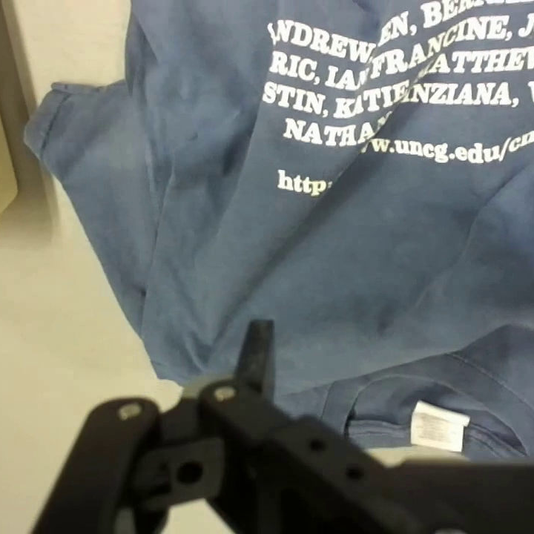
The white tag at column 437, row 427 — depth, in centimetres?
36.9
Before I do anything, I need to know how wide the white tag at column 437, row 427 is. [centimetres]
3.5
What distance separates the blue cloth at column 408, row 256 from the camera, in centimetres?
32.6
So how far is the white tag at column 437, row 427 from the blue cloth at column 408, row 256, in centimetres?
12.6
